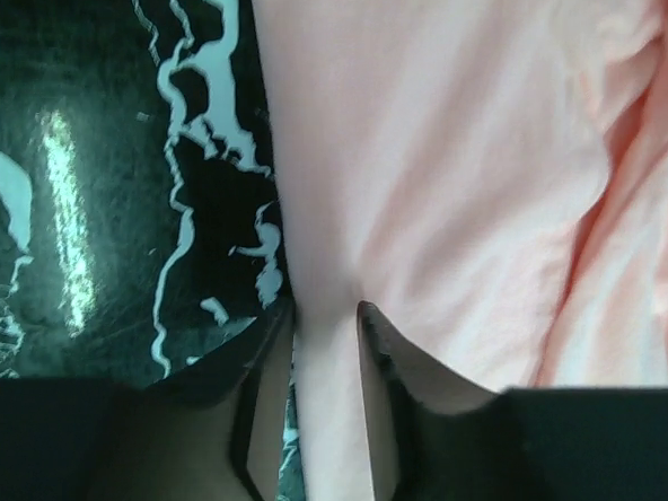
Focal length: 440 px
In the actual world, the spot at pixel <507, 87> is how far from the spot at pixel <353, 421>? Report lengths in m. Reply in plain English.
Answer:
0.135 m
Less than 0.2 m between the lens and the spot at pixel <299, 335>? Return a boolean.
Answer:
True
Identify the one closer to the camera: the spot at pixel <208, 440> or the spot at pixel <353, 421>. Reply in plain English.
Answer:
The spot at pixel <208, 440> is the nearer one.
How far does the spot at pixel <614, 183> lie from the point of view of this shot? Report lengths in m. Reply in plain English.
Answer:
Somewhere near 0.172 m.
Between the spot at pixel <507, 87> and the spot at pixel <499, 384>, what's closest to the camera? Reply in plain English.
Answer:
The spot at pixel <507, 87> sits closer.
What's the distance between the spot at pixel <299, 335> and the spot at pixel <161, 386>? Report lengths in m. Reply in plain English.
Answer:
It's about 0.081 m.
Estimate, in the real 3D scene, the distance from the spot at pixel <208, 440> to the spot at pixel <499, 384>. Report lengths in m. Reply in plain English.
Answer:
Roughly 0.171 m.
